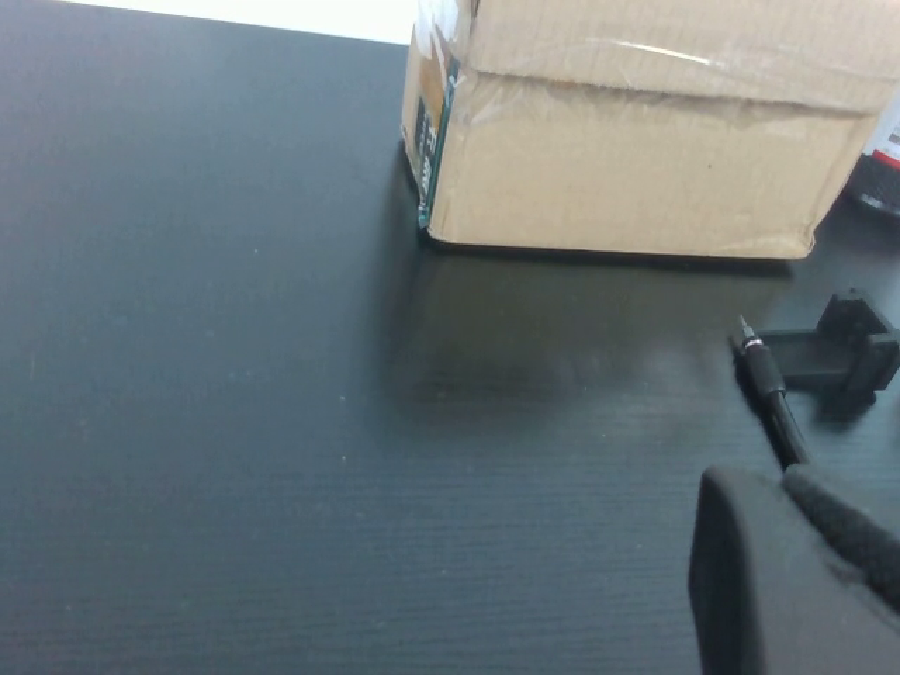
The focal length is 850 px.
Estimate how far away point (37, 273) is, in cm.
33.8
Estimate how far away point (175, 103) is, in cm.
46.4
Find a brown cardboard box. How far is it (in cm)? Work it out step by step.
Position in the image: (633, 156)
Edge pixels: (401, 130), (873, 130)
Size in pixels = 873 - 401 = 472 px
Actual size ~ 22.8 cm
Depth = focal length * actual size / size in pixels = 850 * 22.8 / 472 = 41.1 cm
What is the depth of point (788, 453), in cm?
33.1
